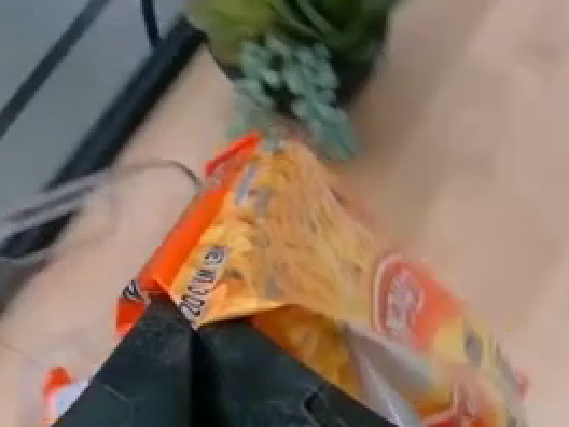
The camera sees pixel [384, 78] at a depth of 42.9 centimeters.
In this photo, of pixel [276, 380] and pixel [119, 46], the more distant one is pixel [119, 46].
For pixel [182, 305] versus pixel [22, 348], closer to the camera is pixel [182, 305].
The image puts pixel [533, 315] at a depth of 34.1 centimeters.
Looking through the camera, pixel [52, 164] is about 161.9 centimeters away.
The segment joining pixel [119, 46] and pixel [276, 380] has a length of 180.0 centimeters.
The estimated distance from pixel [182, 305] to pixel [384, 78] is 35.2 centimeters.
